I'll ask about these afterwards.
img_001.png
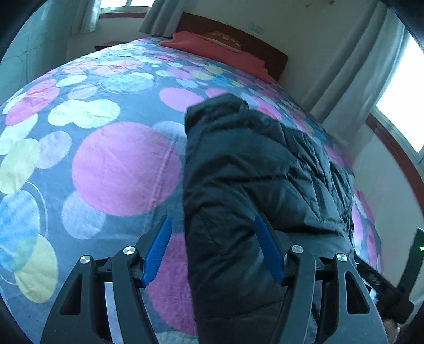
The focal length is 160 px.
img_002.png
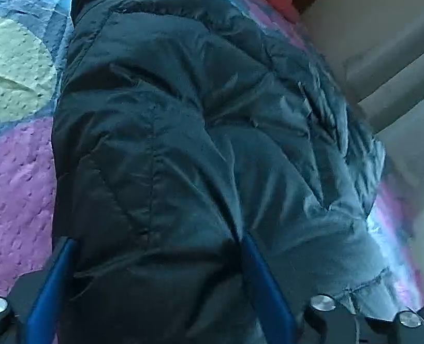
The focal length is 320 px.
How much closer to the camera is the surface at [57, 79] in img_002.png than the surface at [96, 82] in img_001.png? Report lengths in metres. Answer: 0.086m
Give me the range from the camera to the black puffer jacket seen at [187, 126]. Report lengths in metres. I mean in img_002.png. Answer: about 0.130m
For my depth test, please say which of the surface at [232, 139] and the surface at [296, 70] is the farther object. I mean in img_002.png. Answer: the surface at [296, 70]
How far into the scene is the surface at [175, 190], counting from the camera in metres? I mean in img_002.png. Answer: about 0.108m
